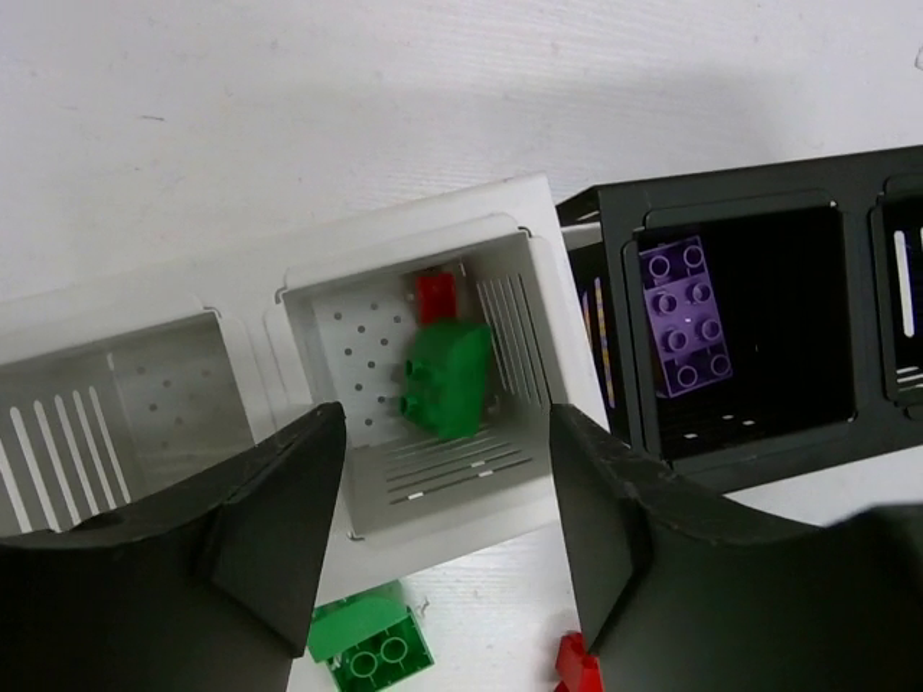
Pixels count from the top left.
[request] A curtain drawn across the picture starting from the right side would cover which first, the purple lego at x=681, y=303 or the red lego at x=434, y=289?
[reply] the purple lego
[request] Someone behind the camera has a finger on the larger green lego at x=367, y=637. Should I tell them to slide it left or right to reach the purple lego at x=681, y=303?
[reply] right
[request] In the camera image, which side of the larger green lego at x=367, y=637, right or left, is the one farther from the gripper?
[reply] left
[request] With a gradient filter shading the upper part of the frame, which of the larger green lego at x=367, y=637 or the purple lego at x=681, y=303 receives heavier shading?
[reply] the purple lego
